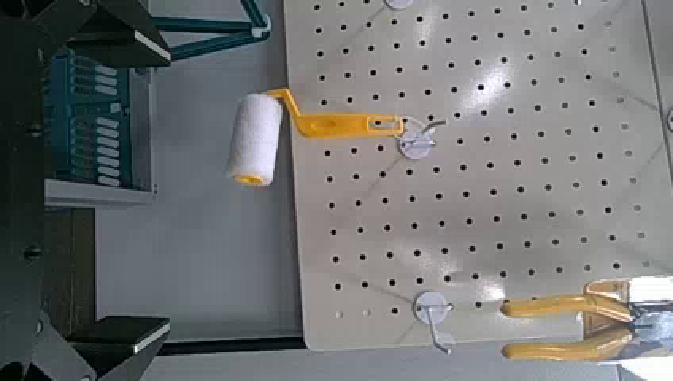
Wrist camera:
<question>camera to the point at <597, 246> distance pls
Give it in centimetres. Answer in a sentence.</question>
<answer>I'd estimate 35.1 cm.</answer>
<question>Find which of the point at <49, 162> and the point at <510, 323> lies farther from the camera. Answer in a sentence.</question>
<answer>The point at <510, 323>, it's more distant.</answer>
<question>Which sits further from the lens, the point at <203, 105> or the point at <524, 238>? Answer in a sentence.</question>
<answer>That would be the point at <203, 105>.</answer>
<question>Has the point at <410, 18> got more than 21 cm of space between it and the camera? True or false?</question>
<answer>true</answer>
